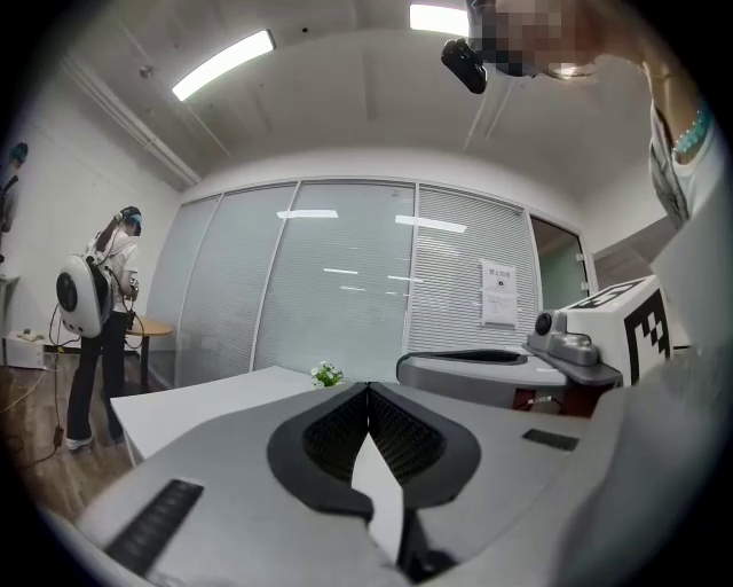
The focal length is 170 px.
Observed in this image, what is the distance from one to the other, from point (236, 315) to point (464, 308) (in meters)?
1.79

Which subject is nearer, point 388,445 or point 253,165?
point 388,445

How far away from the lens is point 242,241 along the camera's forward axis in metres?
1.40

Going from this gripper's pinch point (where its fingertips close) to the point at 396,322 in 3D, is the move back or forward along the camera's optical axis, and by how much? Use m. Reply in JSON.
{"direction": "forward", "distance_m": 1.032}

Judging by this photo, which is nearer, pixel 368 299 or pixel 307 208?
pixel 368 299

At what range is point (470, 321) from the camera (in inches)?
42.95

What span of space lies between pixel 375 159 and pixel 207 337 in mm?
2333

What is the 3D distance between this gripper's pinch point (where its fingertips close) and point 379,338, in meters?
1.05

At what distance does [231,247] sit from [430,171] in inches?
79.88

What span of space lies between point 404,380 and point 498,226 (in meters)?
1.70

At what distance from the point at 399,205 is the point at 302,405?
1514mm

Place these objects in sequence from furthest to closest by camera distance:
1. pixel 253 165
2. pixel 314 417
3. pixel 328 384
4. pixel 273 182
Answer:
pixel 253 165 → pixel 273 182 → pixel 328 384 → pixel 314 417

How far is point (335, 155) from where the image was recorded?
153.0cm

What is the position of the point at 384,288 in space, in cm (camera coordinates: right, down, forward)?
(12.2, -4.3, 119.9)

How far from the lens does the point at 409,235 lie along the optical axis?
1.26 m

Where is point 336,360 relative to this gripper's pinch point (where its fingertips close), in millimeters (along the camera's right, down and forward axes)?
(-217, 397, 1018)

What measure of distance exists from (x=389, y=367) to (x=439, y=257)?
2.805 feet

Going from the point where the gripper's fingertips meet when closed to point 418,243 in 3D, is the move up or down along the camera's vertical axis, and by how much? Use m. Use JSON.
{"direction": "up", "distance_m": 0.437}

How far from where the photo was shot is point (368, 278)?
122.4 centimetres

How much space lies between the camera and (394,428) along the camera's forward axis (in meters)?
0.07

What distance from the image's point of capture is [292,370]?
109.9 cm

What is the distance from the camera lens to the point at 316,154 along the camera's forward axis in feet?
5.14

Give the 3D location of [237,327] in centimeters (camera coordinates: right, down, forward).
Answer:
(-107.4, 27.3, 123.4)

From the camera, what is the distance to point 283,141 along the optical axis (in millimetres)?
1708

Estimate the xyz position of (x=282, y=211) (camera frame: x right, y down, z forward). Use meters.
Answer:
(-0.785, -0.774, 1.428)

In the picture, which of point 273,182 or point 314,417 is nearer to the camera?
point 314,417

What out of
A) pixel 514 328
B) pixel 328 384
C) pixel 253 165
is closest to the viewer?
pixel 328 384
